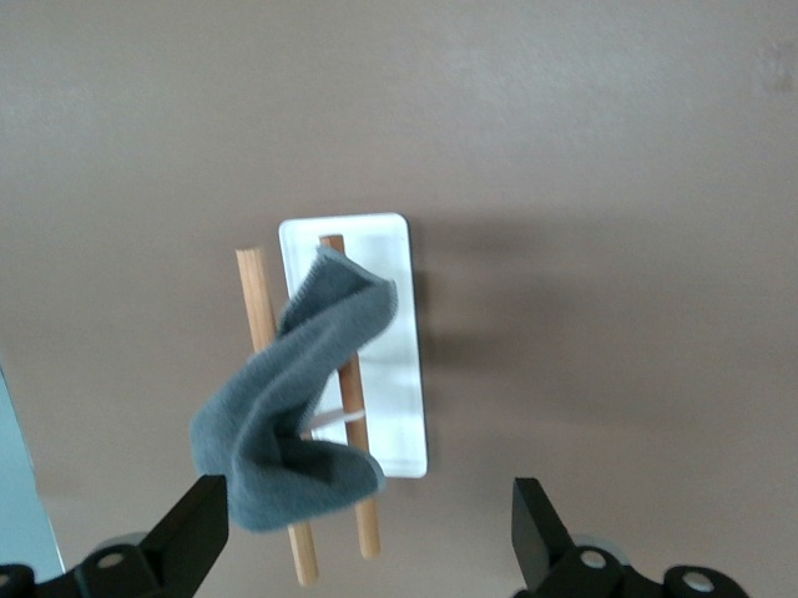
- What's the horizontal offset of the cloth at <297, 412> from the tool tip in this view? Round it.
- left 0.05 metres
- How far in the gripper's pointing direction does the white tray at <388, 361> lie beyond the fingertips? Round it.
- 0.25 metres
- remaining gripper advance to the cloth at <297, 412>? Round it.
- 0.10 metres
